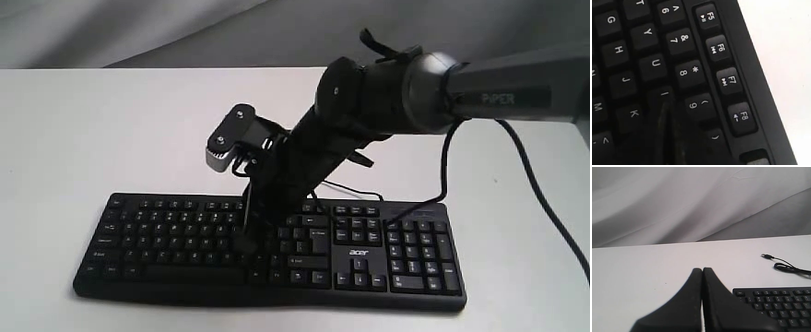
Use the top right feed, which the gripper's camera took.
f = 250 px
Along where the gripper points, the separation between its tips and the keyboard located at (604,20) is 5.1 centimetres.
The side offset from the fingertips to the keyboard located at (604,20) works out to 3.7 centimetres left.
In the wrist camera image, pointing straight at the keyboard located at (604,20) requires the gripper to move up.
